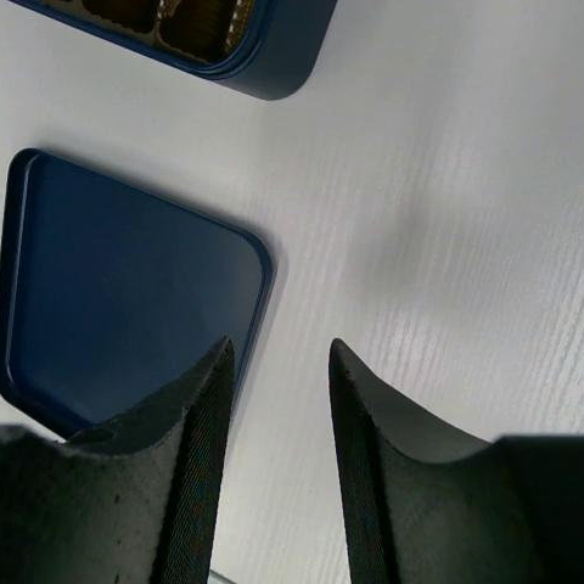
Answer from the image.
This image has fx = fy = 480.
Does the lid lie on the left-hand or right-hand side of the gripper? left
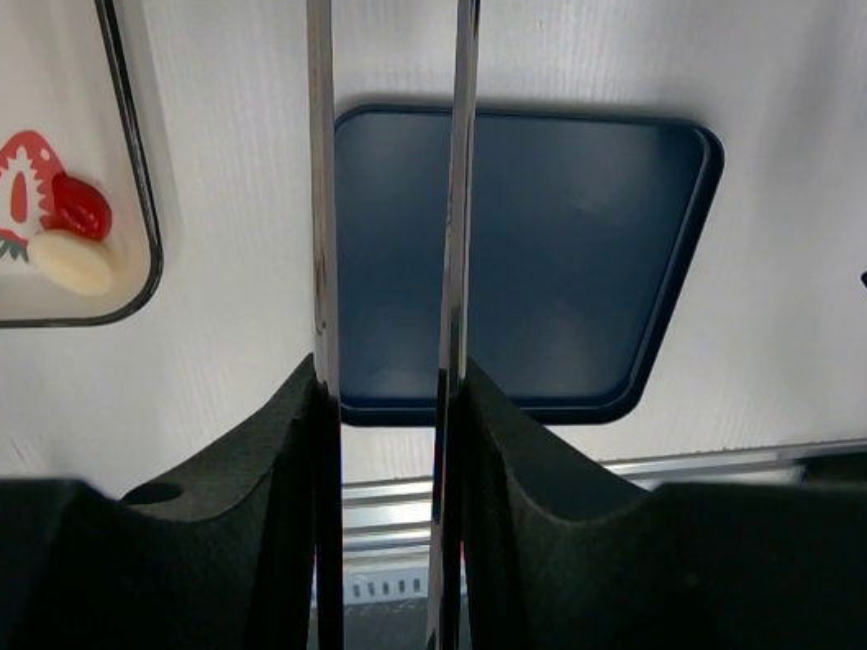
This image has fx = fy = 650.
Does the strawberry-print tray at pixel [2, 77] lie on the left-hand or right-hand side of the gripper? left
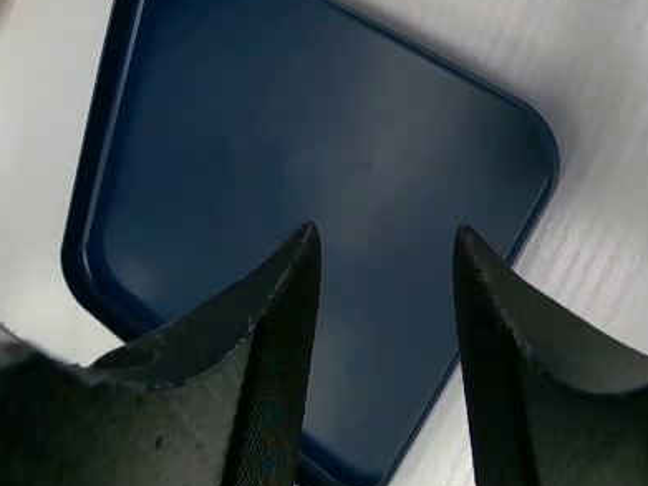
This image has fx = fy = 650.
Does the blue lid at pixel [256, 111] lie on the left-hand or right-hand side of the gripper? left
